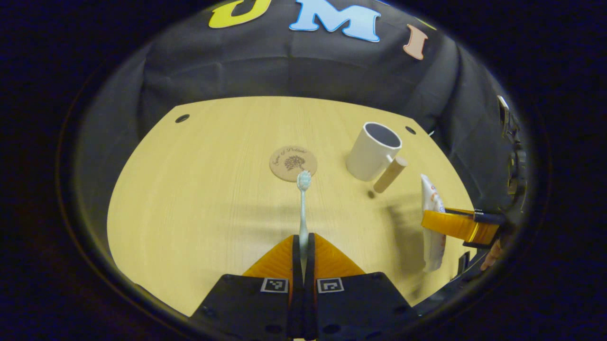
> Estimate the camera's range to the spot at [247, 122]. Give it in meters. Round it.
0.43 meters.
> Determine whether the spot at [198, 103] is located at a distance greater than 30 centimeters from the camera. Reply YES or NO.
YES.
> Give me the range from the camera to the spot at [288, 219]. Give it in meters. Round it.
0.25 meters.
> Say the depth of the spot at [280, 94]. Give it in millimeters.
650 millimeters.
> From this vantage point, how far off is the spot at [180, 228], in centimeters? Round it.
20 centimeters.
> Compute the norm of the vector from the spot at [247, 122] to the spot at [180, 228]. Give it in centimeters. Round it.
39 centimeters.
